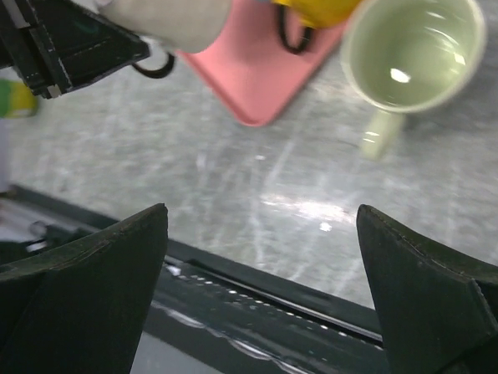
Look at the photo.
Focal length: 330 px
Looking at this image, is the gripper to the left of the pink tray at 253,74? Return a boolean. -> false
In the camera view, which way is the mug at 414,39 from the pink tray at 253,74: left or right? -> right
